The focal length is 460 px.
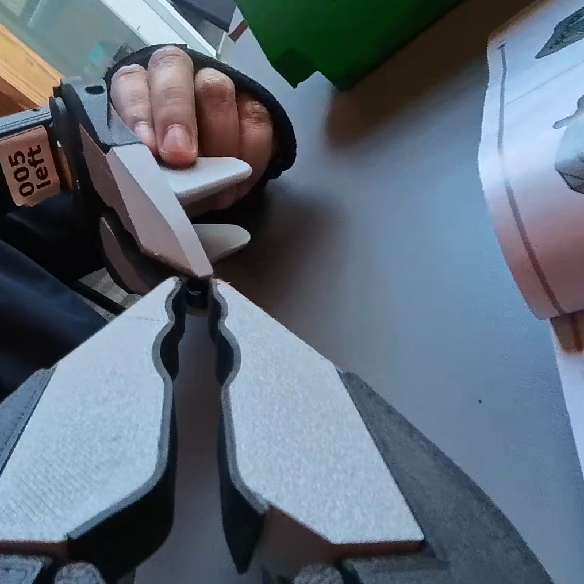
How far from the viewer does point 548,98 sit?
0.16 m

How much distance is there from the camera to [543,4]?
0.802ft

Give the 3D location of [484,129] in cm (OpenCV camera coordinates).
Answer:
(5.6, -5.0, 16.7)

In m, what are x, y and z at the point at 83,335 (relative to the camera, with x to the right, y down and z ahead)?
(-0.185, 0.039, 0.370)

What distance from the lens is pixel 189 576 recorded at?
0.18 m

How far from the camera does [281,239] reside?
29.6 centimetres

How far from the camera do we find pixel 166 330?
0.341ft

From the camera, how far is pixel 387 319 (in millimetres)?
197

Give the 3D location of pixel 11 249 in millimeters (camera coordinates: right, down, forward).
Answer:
(-256, -37, 376)

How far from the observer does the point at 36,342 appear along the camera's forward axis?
335mm

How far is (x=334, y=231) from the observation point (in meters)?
0.26

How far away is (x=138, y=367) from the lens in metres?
0.09
